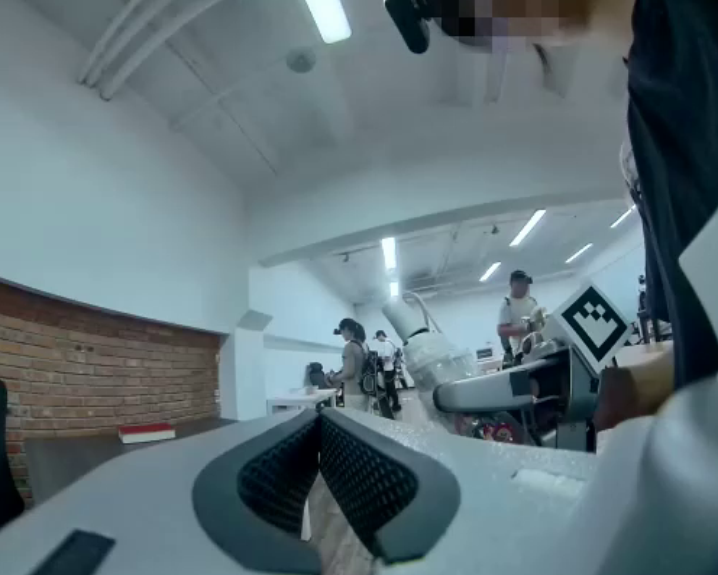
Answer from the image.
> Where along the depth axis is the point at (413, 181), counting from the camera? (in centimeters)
184cm
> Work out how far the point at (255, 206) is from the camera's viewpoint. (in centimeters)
216cm
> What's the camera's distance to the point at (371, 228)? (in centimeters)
181cm
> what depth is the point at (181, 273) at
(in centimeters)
127cm
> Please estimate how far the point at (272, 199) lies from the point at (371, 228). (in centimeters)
115cm
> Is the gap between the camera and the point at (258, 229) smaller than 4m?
yes
